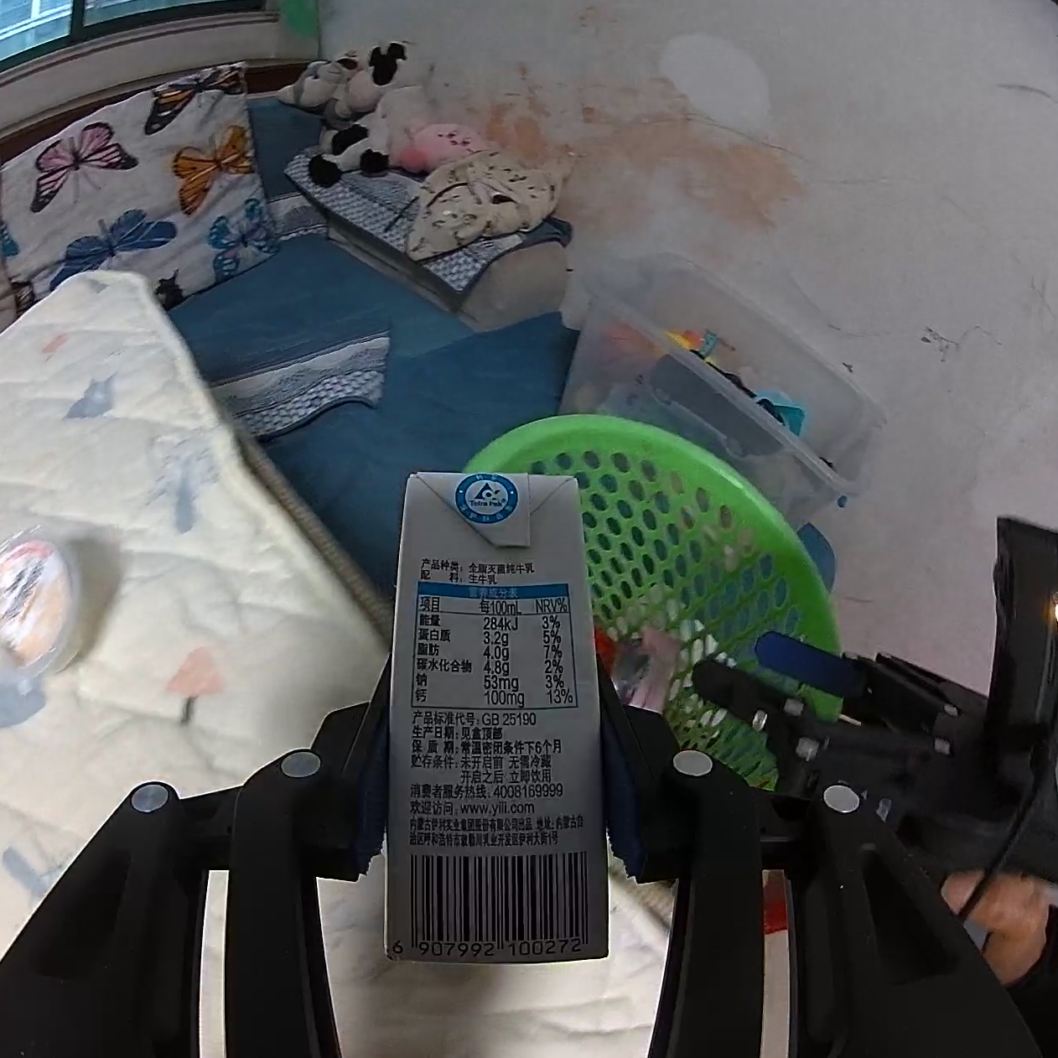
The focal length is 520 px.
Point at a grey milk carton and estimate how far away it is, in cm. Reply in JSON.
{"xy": [494, 847], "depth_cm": 8.1}
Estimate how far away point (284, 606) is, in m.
0.215
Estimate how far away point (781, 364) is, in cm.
71.2
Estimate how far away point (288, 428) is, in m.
0.662
